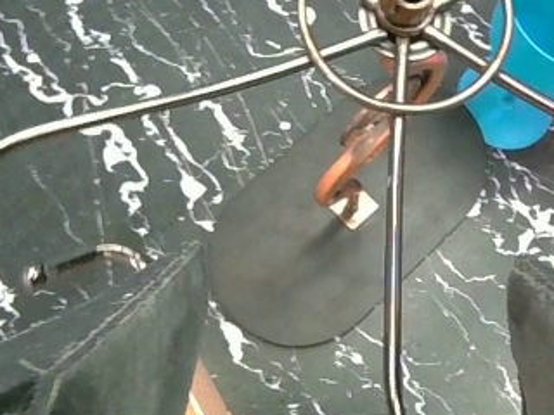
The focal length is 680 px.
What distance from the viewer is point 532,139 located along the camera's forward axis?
1.586 feet

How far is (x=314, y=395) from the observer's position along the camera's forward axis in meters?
0.461

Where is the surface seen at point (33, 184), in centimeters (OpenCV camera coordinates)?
(-17.0, -1.7, 50.1)

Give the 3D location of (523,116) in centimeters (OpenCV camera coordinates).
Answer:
(18.2, -6.7, 48.2)

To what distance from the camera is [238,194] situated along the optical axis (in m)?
0.487

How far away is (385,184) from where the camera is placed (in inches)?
18.45

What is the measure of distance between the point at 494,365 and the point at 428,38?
33.8 centimetres

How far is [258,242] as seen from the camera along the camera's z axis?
47.2cm

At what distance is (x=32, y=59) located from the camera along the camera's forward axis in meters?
0.521

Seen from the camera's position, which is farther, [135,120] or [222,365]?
[135,120]

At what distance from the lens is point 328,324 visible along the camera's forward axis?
459 mm

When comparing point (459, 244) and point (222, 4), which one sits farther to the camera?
point (222, 4)

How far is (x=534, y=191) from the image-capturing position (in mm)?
478

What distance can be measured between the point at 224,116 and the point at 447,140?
164 mm

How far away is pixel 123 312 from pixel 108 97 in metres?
0.426

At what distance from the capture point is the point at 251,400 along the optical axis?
46.3cm

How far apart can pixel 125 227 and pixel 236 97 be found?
0.122 m

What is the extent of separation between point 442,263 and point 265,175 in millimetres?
140

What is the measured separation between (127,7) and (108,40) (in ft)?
0.097

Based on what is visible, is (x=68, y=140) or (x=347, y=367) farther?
(x=68, y=140)

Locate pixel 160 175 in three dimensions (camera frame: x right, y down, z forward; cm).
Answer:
(-8.2, -2.3, 49.7)
